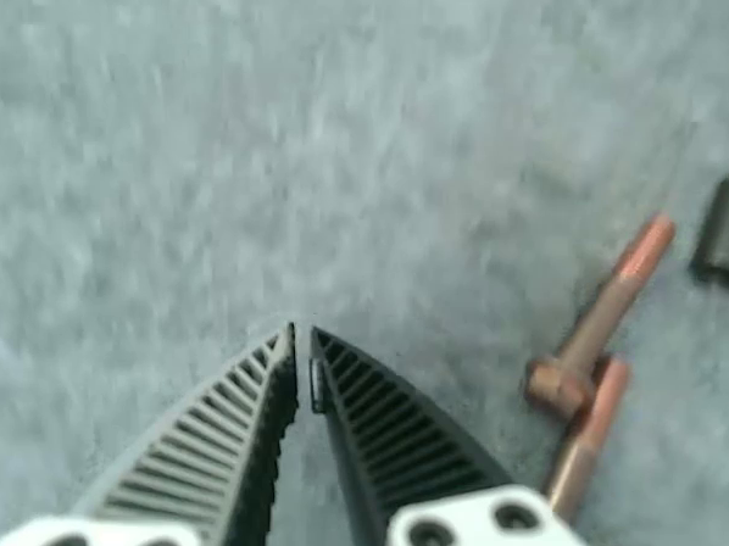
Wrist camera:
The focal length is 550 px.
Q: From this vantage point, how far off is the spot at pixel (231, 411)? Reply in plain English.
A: Along the camera's viewing axis, the spot at pixel (231, 411) is 9.8cm out.
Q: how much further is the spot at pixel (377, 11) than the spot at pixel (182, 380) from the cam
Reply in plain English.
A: The additional distance from the camera to the spot at pixel (377, 11), beyond the spot at pixel (182, 380), is 4.8cm.
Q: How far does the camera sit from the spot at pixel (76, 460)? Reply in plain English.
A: The range from the camera to the spot at pixel (76, 460) is 14.9cm.
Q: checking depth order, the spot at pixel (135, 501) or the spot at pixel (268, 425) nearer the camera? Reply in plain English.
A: The spot at pixel (135, 501) and the spot at pixel (268, 425) differ in depth, and the closer of them is the spot at pixel (135, 501).
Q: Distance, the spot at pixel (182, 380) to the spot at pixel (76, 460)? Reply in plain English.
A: The estimated distance from the spot at pixel (76, 460) to the spot at pixel (182, 380) is 3.4cm.
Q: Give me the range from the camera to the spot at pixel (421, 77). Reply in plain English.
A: The image puts the spot at pixel (421, 77) at a depth of 19.8cm.
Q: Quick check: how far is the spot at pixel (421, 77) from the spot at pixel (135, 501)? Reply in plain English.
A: The straight-line distance between the spot at pixel (421, 77) and the spot at pixel (135, 501) is 16.6cm.
